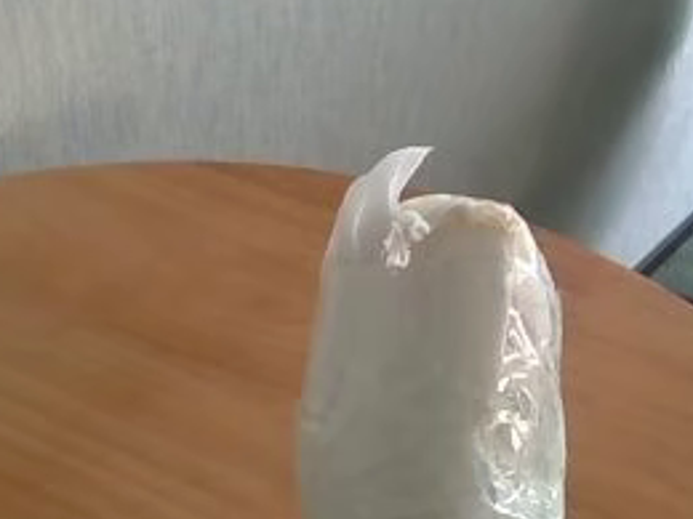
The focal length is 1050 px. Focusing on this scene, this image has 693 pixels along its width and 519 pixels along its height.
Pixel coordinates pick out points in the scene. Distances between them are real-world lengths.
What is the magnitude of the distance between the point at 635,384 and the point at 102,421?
21.2 centimetres

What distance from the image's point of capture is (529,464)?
0.493 feet

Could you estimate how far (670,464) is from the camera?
15.38 inches

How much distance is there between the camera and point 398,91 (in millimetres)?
820

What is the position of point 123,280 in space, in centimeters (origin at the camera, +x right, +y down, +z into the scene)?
(-9.6, 0.9, 45.7)

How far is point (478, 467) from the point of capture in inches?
5.78

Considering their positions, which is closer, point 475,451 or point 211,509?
point 475,451

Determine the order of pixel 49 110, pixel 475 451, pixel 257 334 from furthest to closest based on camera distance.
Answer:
pixel 49 110 > pixel 257 334 > pixel 475 451

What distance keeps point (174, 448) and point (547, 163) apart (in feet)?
2.61

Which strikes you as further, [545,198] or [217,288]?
[545,198]

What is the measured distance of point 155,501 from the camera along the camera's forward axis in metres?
0.37

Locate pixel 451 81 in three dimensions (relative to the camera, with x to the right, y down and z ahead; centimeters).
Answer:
(8.8, -14.9, 87.6)

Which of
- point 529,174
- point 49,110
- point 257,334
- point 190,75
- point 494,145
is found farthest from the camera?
point 529,174

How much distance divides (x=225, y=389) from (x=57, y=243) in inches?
4.65

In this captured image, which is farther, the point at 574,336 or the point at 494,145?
the point at 494,145

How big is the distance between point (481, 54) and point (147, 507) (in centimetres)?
61.5

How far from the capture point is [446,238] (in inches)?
6.13

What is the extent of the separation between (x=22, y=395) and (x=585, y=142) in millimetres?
881

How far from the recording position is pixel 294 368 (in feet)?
1.39

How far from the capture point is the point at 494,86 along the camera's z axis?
0.94 meters

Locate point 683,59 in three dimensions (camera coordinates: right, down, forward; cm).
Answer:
(42.2, -24.9, 129.9)

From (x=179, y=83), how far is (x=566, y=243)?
10.51 inches

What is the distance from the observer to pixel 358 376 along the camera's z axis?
15.5 cm
